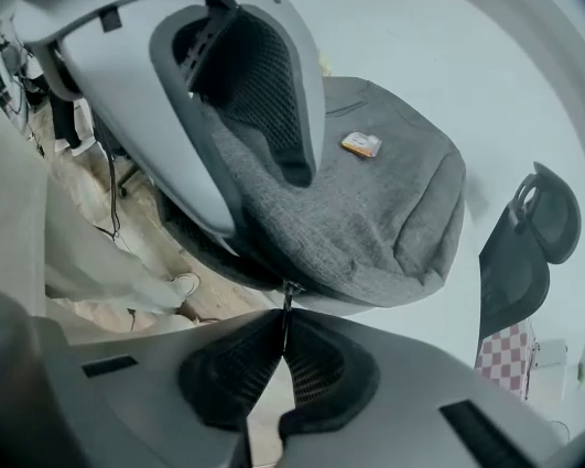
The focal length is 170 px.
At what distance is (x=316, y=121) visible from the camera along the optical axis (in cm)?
9.6

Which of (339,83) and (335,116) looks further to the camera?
(339,83)

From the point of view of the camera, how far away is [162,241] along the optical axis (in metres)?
0.798

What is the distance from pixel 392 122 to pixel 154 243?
1.141 m

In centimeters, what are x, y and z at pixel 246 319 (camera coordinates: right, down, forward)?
(-2.2, 4.2, 7.4)

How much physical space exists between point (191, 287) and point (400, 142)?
3.041ft

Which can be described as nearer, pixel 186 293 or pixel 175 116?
pixel 175 116

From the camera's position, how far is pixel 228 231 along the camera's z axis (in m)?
0.083

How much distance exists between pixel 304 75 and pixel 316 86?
0.013m

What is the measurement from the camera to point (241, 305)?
0.784 metres

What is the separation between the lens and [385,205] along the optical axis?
5.72 inches

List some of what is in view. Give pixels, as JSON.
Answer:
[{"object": "black office chair", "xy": [519, 246]}]

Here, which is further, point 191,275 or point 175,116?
point 191,275

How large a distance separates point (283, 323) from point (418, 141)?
31.0cm

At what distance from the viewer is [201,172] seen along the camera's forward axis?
0.061 m

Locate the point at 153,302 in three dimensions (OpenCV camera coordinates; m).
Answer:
(-0.522, 0.266, 0.495)

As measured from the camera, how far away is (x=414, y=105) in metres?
0.431

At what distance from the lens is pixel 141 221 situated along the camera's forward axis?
805 mm
